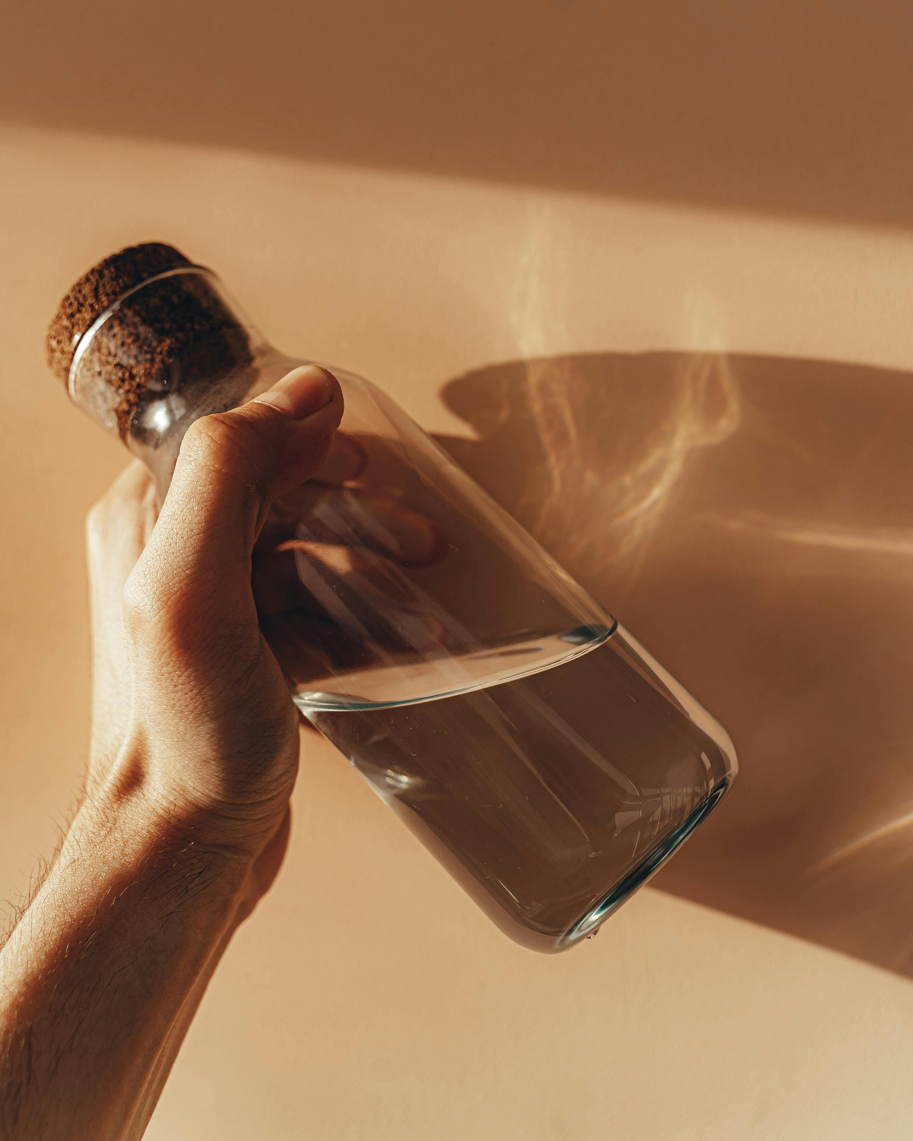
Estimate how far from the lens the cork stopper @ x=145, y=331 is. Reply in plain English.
From the viewpoint of this photo, the cork stopper @ x=145, y=331 is 23.6 cm away.

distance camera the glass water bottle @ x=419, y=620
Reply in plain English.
Measured from the camera, the glass water bottle @ x=419, y=620 is 22.6 cm away.

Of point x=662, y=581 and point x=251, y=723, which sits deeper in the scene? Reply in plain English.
Comparing how far point x=662, y=581 and point x=251, y=723 are from the camera, the farther is point x=662, y=581.

